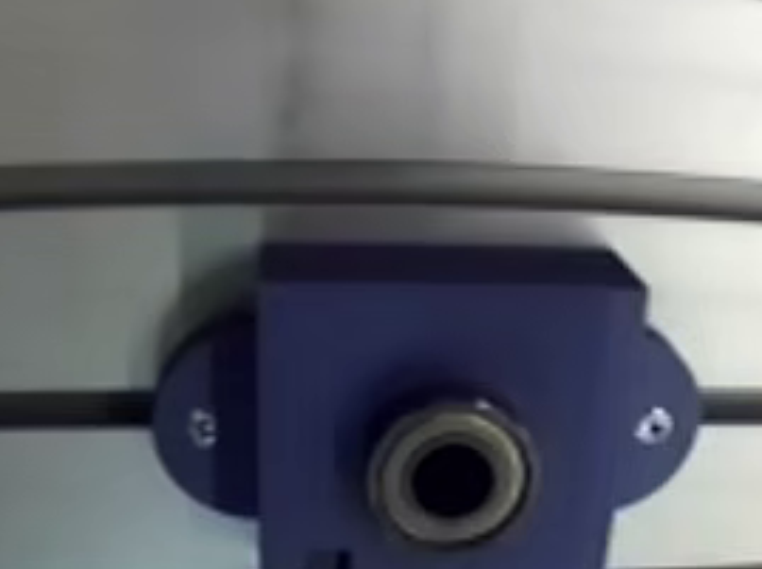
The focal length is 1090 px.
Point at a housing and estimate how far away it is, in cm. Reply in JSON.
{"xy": [440, 360], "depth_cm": 20.7}
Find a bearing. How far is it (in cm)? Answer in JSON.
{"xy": [451, 479], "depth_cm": 21.6}
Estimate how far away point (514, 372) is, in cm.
21.0
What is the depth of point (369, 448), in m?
0.213
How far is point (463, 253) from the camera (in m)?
0.216
